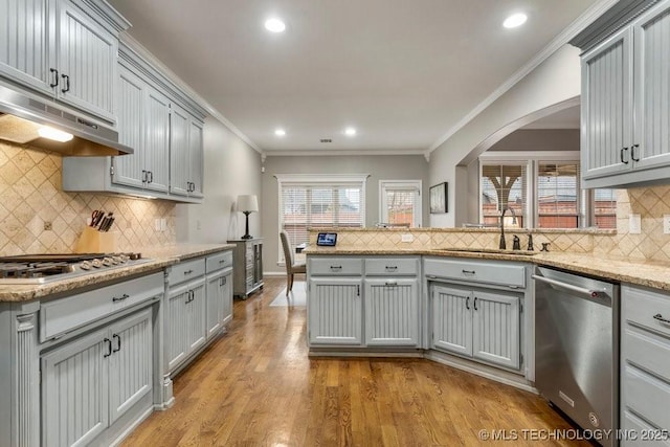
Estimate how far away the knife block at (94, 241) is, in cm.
232.8
